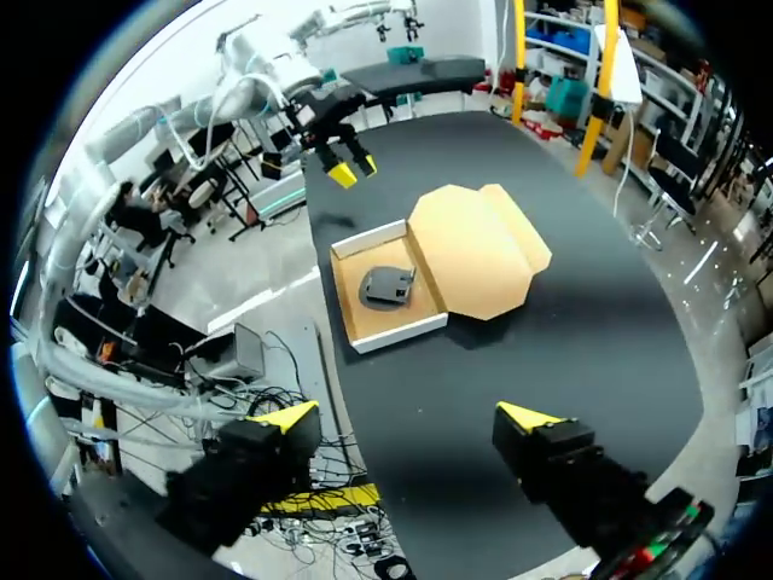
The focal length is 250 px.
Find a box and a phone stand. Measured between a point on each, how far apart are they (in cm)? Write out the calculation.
Box: pixel (478, 247), depth ≈ 37.7 cm
Phone stand: pixel (389, 285), depth ≈ 40.8 cm
Gap across the image ≈ 15.3 cm
Depth gap = 40.8 − 37.7 = 3.1 cm
Straight-line distance = √(gap across the image² + depth gap²) = √(15.3² + 3.1²) = 15.6 cm
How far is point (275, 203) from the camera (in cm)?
154.8
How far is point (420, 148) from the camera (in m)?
0.607
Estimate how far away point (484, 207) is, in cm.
39.9
